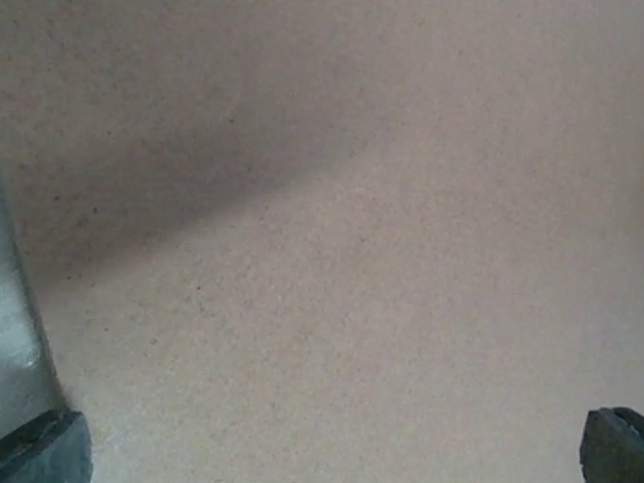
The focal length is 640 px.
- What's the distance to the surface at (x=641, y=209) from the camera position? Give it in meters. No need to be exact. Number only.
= 0.26
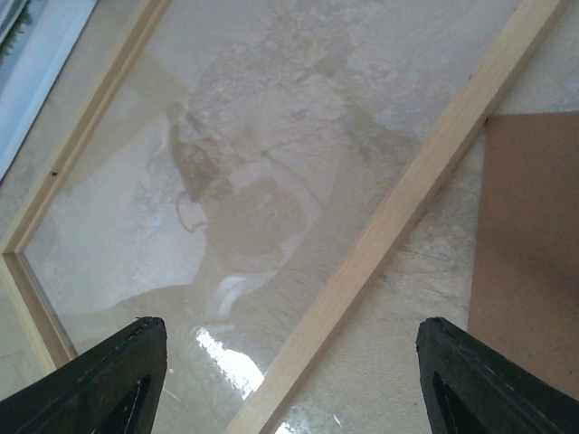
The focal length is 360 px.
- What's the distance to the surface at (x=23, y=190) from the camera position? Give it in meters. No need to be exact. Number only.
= 0.40
